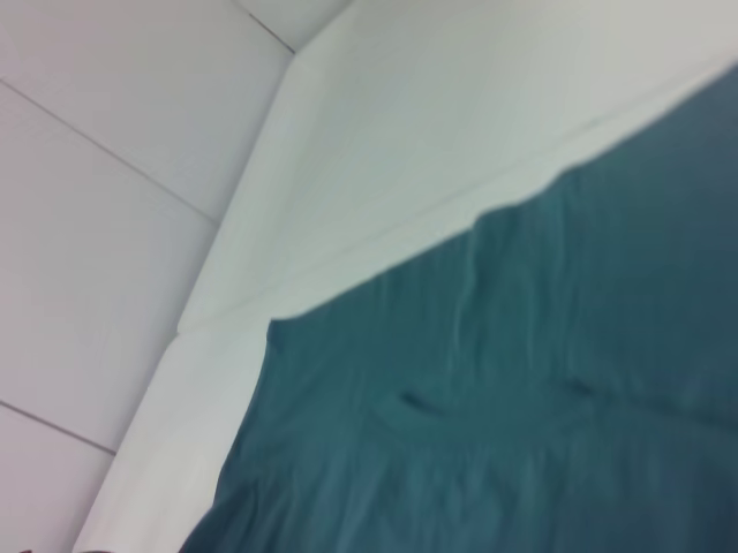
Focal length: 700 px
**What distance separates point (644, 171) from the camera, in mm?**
424 millimeters

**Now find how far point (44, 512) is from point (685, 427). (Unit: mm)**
829 millimeters

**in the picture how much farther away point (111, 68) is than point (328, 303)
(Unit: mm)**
398 millimeters

